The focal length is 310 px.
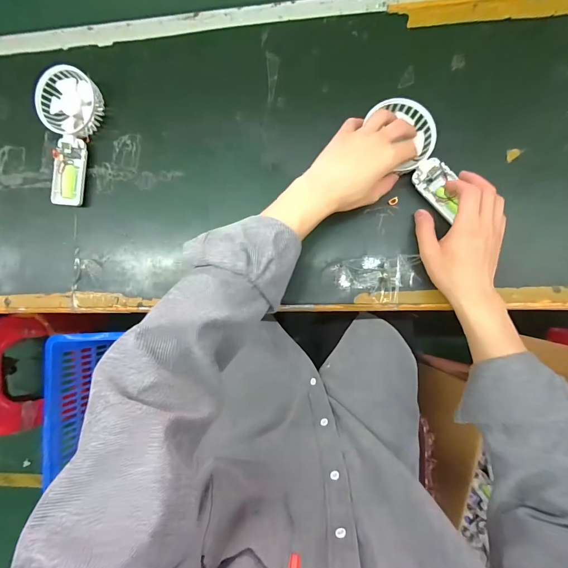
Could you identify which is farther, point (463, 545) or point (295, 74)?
point (295, 74)

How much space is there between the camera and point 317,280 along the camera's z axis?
426 millimetres

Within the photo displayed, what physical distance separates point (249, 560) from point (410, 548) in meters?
0.152

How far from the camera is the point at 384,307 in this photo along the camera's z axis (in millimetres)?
411

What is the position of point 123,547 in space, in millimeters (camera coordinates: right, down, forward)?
(-94, 154, 184)

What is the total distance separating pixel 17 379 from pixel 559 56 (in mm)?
1642

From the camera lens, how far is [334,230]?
43.1cm

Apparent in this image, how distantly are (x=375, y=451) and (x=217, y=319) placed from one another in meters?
0.279

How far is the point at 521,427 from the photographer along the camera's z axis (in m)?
0.312

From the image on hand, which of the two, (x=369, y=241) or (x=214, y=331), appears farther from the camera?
(x=369, y=241)

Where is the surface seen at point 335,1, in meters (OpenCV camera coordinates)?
(0.072, -0.397, 0.441)

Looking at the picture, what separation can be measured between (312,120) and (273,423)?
1.422 ft

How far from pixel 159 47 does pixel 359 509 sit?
65.3 centimetres

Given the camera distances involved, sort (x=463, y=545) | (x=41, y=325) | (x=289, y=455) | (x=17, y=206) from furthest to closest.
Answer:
(x=41, y=325) > (x=17, y=206) > (x=289, y=455) > (x=463, y=545)

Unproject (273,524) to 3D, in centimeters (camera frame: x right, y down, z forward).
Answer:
(-1.1, 23.2, 30.3)

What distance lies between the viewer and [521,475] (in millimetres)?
312

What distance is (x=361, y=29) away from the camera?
16.74 inches

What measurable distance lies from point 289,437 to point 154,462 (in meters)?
0.262

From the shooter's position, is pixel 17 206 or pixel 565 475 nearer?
pixel 565 475

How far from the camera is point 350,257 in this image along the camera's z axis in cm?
42.4

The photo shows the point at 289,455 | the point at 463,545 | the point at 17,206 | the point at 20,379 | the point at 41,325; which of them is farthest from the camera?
the point at 20,379

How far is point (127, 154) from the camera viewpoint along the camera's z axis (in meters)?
0.466

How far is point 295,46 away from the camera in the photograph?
438 mm
